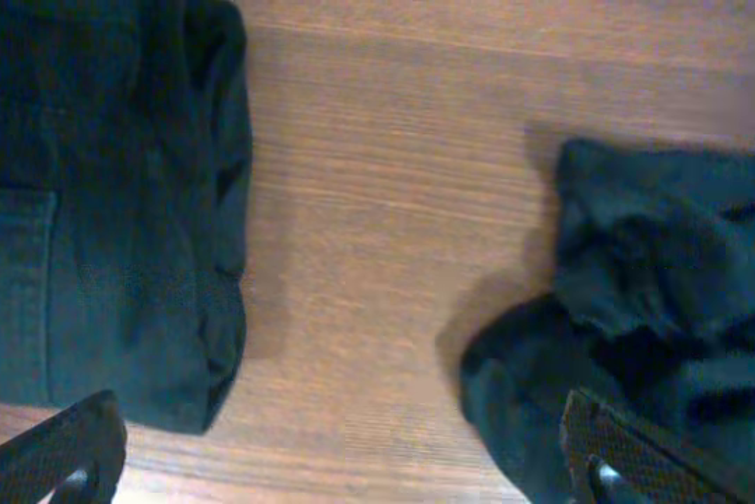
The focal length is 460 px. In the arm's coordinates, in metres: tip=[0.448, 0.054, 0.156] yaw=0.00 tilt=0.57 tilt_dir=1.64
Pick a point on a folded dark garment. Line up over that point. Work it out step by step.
Folded dark garment: pixel (67, 210)
Where the gripper would land: (358, 344)
Gap right in the picture ≈ -0.115 m
Gap up in the picture ≈ 0.059 m
Picture right, in the arm's axes = (cos(yaw), sin(yaw)) = (cos(0.00), sin(0.00)) = (1.000, 0.000)
Picture up, in the arm's axes = (-sin(yaw), cos(yaw)) = (0.000, 1.000)
Move = gap right · picture right + gap up · picture up = -0.115 · (1.000, 0.000) + 0.059 · (0.000, 1.000) = (-0.115, 0.059) m
Goal = tip + move = (0.448, 0.054) + (-0.115, 0.059) = (0.333, 0.113) m
Length of the move = √((-0.115)² + 0.059²) = 0.129 m
Lined up before moving (within 0.02 m)? 0.129 ≥ 0.02, so no
